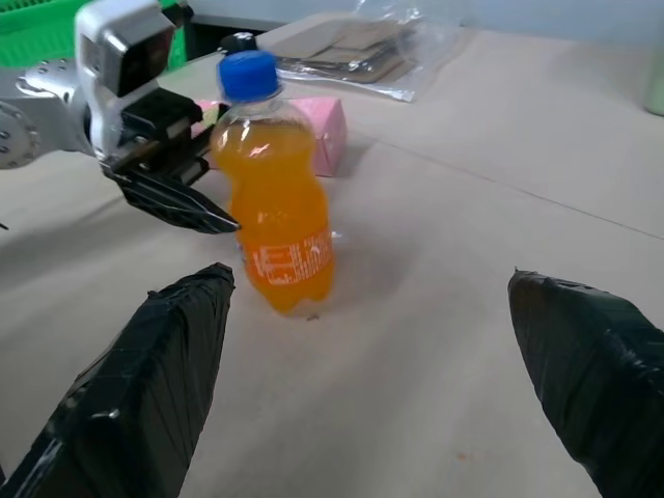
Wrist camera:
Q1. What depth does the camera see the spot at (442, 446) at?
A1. 7.6 in

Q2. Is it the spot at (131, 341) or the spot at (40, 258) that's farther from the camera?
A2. The spot at (40, 258)

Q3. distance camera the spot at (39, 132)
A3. 11.1 in

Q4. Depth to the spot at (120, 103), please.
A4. 9.8 in

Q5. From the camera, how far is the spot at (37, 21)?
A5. 21.3 in

